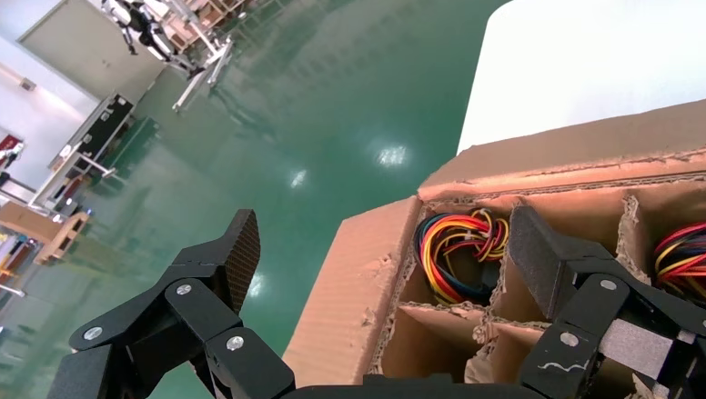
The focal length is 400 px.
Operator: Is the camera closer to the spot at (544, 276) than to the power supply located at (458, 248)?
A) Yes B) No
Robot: A
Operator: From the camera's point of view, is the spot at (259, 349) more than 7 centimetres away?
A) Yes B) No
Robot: A
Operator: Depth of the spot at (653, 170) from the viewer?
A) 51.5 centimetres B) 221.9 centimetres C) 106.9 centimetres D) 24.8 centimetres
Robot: D
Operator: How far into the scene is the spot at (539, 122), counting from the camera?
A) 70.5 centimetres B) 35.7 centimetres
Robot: A
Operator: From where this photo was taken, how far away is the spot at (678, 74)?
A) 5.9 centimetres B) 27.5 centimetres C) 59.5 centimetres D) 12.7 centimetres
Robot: C
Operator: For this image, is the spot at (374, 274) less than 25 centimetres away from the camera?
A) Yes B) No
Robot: B
